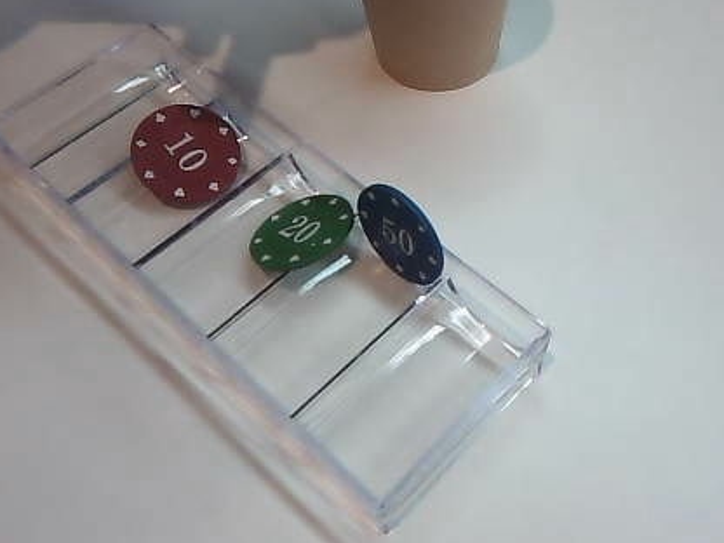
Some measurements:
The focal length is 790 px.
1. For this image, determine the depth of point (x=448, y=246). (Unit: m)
About 0.285 metres
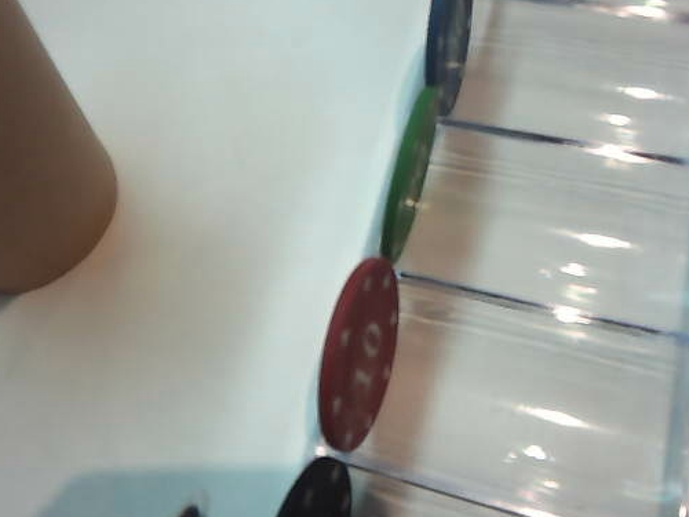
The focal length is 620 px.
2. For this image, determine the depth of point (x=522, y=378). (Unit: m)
About 0.138 metres
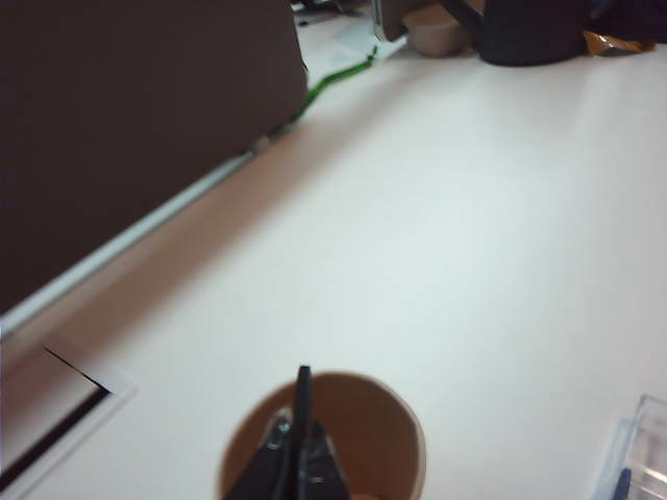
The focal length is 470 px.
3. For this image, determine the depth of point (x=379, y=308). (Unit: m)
About 0.342 metres
